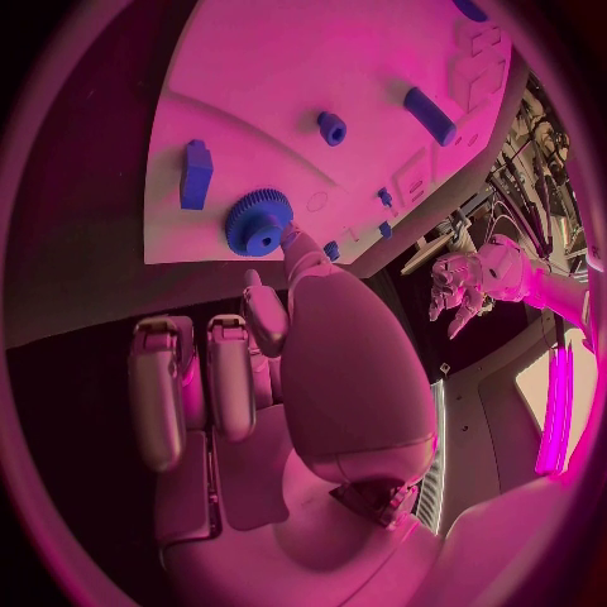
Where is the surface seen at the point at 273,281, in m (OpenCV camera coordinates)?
(-0.043, -0.031, 0.289)

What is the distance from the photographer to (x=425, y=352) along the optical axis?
7.143ft

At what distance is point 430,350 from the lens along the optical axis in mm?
2151

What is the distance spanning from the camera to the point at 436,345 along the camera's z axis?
2.13m

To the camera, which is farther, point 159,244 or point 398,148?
point 398,148

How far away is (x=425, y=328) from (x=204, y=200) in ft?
9.77

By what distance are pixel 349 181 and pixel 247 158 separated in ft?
0.30

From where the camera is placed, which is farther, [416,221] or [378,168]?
[416,221]

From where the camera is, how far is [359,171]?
13.0cm

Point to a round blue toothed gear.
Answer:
[259,221]

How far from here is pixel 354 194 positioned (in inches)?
6.78

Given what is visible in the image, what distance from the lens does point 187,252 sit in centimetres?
12.9

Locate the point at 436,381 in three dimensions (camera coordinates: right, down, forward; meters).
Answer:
(2.144, 0.969, 2.033)

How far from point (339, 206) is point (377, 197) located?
0.211 ft

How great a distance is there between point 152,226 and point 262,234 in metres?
0.08

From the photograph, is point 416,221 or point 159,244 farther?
point 416,221

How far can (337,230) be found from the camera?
22.9 centimetres

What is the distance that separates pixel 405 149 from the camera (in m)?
0.13
